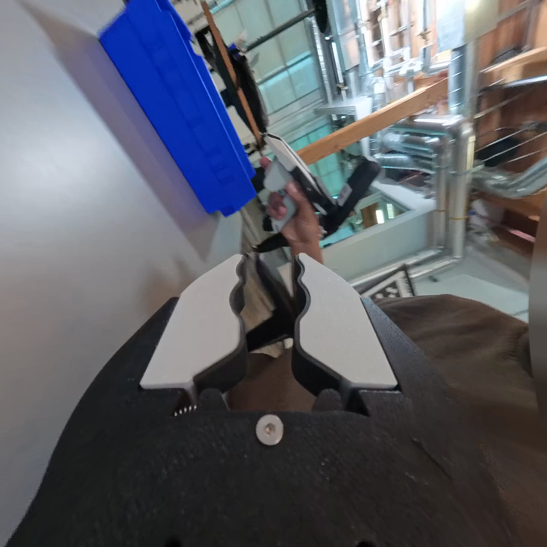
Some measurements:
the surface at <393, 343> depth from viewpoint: 0.07 m
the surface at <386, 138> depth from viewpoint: 3.65 m
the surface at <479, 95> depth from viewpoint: 2.41 m
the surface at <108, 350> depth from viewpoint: 0.15 m
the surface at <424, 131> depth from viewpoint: 2.48 m
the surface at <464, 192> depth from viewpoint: 2.37 m
